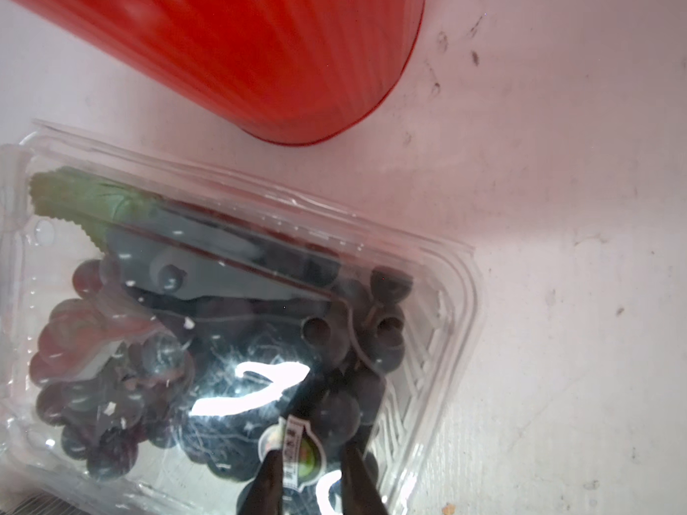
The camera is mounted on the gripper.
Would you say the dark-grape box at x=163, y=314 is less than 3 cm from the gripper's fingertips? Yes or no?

No

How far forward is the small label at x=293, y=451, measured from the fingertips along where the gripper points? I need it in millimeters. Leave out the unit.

10

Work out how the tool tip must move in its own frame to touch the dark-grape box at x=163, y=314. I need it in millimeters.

left by 53; up by 25; forward by 35

